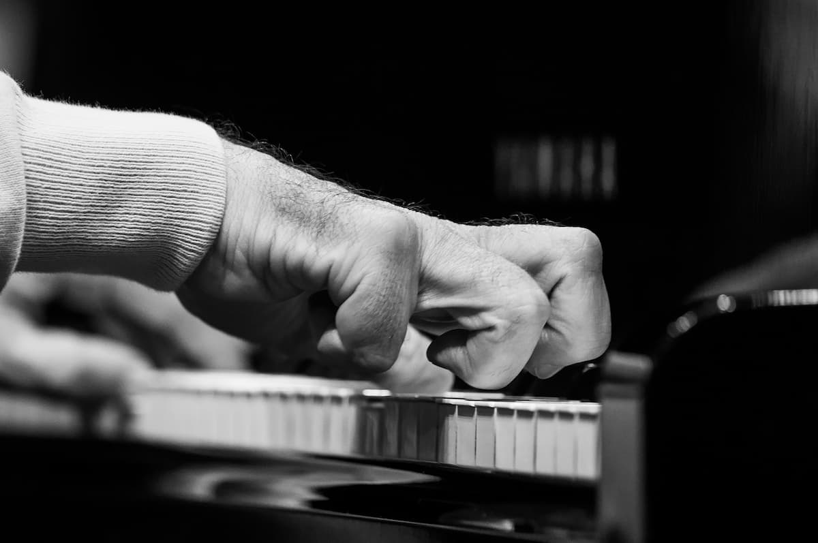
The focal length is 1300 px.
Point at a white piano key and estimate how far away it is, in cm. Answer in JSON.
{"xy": [587, 441], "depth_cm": 37.6}
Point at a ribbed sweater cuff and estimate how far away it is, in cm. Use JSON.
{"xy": [118, 191], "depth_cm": 47.7}
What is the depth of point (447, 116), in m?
0.541
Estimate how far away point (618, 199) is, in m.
0.474
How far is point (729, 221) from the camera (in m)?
0.431
